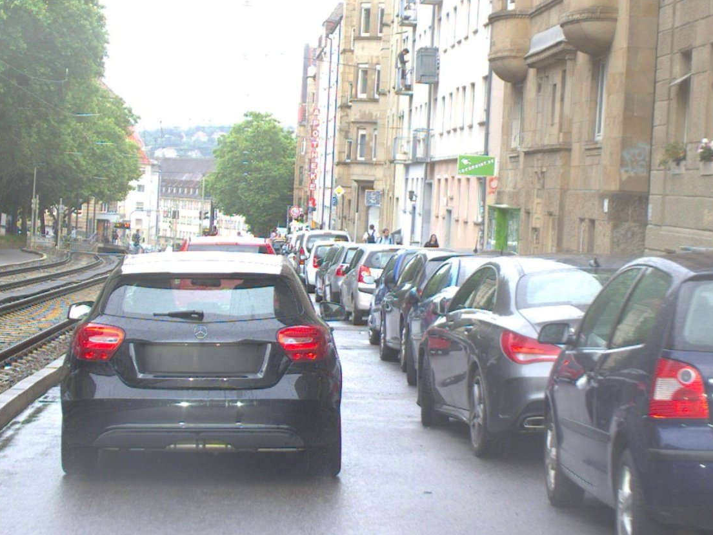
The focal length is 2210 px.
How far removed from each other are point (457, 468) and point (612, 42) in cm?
2652

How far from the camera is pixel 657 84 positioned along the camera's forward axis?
126 feet

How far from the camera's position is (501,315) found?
50.4 feet

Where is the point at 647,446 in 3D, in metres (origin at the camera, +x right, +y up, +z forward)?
(1.28, -0.78, 9.80)

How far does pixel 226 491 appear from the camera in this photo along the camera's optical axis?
42.6 feet

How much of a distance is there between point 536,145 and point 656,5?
16112 mm

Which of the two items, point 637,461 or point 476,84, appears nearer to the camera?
point 637,461

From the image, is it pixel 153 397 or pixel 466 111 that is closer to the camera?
pixel 153 397

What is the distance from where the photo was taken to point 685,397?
32.2 ft

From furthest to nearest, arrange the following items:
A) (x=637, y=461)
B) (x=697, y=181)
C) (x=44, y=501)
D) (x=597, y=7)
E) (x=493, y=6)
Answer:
(x=493, y=6) > (x=597, y=7) > (x=697, y=181) > (x=44, y=501) > (x=637, y=461)

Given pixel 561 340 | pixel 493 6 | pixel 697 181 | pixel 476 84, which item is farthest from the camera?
pixel 476 84

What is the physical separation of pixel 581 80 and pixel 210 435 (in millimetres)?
34077

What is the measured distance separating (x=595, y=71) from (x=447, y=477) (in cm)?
3082

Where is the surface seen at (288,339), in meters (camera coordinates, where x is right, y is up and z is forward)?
(-0.41, -0.43, 13.24)

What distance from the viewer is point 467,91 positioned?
71.7 m

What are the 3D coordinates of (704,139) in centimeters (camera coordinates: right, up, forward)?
(527, 193, 3365)

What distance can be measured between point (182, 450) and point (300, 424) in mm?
716

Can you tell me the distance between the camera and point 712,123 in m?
32.3

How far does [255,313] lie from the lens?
13233 millimetres

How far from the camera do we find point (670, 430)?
981 cm

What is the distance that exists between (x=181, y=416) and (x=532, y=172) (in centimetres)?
4104

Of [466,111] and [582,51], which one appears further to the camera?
[466,111]

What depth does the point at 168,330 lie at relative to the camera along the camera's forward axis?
13189 mm
